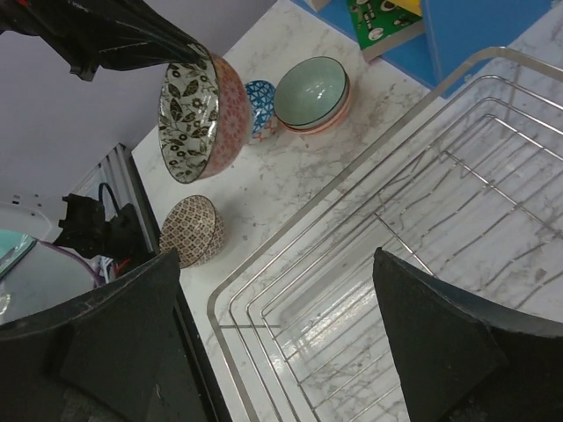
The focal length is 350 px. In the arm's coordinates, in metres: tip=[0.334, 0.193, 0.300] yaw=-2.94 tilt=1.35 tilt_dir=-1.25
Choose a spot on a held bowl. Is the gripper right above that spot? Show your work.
Held bowl: at (193, 105)
Where the gripper would land: (399, 332)
Error right in the image ≈ -0.116 m
Error up in the image ≈ 0.184 m
Image right, in the arm's axes = (cos(yaw), sin(yaw)) = (cos(-2.94), sin(-2.94)) = (-0.980, -0.200)
Image up, in the arm's axes = (-sin(yaw), cos(yaw)) = (0.200, -0.980)
Move = error right * image right + error up * image up = -0.116 * (-0.980, -0.200) + 0.184 * (0.200, -0.980) = (0.150, -0.157) m
Goal = tip + move = (0.334, 0.193) + (0.150, -0.157) = (0.484, 0.036) m
Length of the move = sqrt(0.150^2 + (-0.157)^2) = 0.217 m
Lined up (within 0.02 m)? 0.217 >= 0.02, so no
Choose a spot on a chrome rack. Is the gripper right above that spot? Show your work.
Chrome rack: at (404, 242)
Where the gripper would land: (399, 332)
Error right in the image ≈ 0.022 m
Error up in the image ≈ 0.101 m
Image right, in the arm's axes = (cos(yaw), sin(yaw)) = (cos(-2.94), sin(-2.94)) = (-0.980, -0.200)
Image up, in the arm's axes = (-sin(yaw), cos(yaw)) = (0.200, -0.980)
Move = error right * image right + error up * image up = 0.022 * (-0.980, -0.200) + 0.101 * (0.200, -0.980) = (-0.001, -0.103) m
Goal = tip + move = (0.334, 0.193) + (-0.001, -0.103) = (0.333, 0.090) m
Length of the move = sqrt((-0.001)^2 + (-0.103)^2) = 0.103 m
Lined up (within 0.02 m)? 0.103 >= 0.02, so no
